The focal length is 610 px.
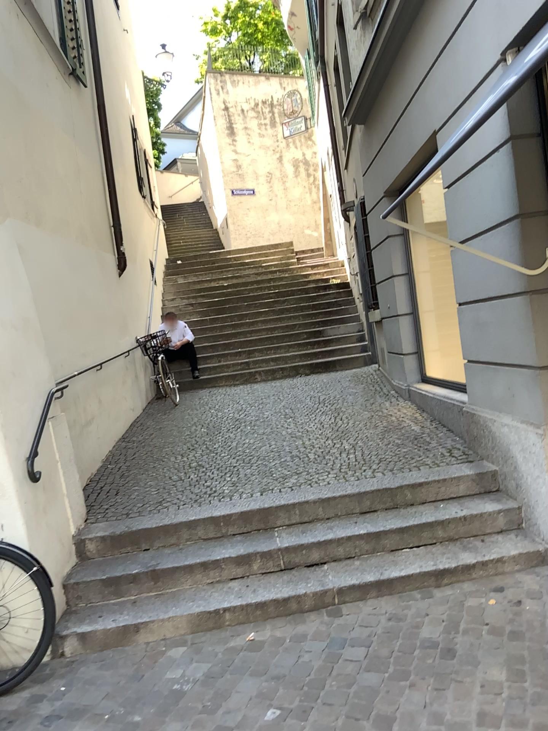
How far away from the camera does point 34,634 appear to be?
311 centimetres

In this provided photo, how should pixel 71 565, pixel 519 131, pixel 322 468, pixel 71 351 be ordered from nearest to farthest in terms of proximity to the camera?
pixel 519 131 < pixel 71 565 < pixel 322 468 < pixel 71 351

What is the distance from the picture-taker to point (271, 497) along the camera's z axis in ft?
12.9

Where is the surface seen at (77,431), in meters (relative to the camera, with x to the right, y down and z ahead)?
(-1.46, 0.50, 4.48)

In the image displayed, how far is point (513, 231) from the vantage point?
3324mm

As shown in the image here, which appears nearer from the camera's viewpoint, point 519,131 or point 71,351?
point 519,131

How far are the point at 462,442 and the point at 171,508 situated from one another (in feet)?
7.17

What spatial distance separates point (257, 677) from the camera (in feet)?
8.76

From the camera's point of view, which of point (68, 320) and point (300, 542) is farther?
point (68, 320)

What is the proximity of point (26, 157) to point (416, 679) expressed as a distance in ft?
13.9

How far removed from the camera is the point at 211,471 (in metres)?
4.68

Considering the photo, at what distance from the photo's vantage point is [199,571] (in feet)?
11.5

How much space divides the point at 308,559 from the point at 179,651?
88 cm

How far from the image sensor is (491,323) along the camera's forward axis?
11.9 ft

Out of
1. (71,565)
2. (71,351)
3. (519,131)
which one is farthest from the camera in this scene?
(71,351)

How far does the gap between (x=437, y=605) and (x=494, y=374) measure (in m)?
1.46

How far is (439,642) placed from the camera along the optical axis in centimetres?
272

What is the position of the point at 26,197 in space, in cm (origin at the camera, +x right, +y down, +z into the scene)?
(-179, -120, 438)

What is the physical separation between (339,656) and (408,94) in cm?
398

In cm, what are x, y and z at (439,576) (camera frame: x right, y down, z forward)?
(90, 117, 332)

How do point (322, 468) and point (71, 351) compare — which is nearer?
point (322, 468)

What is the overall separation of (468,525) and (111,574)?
210 centimetres

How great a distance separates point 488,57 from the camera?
3.19 metres
